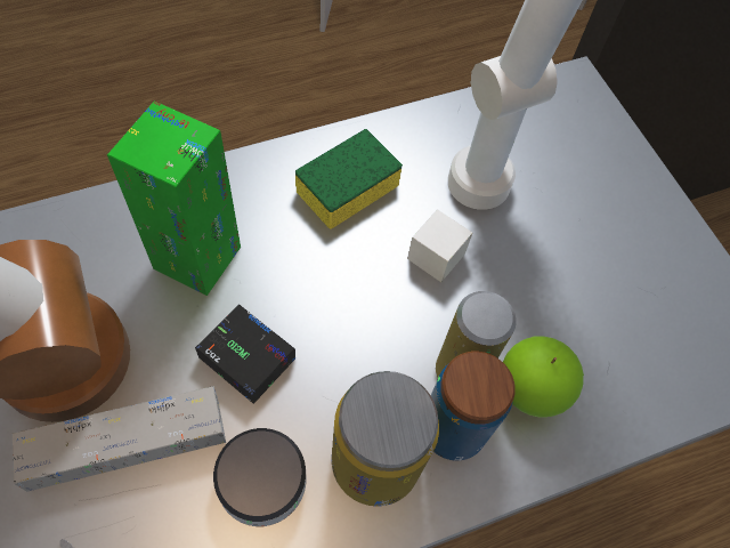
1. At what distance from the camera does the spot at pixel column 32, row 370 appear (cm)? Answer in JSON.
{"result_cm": 60.6}
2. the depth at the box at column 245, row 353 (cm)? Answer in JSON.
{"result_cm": 71.2}
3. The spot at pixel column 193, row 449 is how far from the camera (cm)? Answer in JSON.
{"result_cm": 68.6}
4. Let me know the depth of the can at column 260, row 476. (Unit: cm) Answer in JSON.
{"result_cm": 64.8}
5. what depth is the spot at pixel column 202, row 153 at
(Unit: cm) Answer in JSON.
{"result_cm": 61.4}
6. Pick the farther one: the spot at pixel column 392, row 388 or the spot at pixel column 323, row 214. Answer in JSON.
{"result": "spot at pixel column 323, row 214"}
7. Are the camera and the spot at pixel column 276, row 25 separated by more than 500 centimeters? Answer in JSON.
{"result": false}
